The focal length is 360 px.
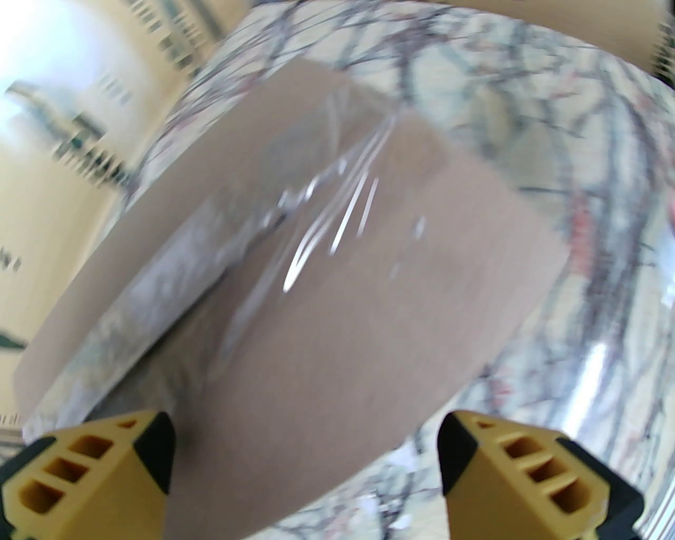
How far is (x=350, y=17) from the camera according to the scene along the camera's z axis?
1.259 feet

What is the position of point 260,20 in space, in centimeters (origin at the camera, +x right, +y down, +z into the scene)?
(-7.0, -37.0, 44.7)

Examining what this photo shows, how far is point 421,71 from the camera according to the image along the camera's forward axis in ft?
1.03

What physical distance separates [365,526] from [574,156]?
35.6 centimetres

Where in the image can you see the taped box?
(343, 316)

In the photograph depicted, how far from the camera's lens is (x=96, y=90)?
340 millimetres

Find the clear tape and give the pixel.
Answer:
(316, 225)

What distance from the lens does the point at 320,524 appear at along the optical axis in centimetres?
20.9

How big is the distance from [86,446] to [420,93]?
363mm

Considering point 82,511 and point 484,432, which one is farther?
point 484,432

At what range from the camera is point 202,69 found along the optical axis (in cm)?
44.7

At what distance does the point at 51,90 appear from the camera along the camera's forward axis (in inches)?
11.20

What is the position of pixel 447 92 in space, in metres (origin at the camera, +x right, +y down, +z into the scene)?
(0.140, -0.164, 0.297)

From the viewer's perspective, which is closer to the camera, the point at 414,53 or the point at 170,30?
the point at 414,53

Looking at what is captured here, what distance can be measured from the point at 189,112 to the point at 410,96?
0.903 ft

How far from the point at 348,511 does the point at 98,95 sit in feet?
1.67

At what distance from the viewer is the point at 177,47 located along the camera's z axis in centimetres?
41.9

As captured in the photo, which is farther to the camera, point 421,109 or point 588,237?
point 421,109

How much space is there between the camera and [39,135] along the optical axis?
294 mm
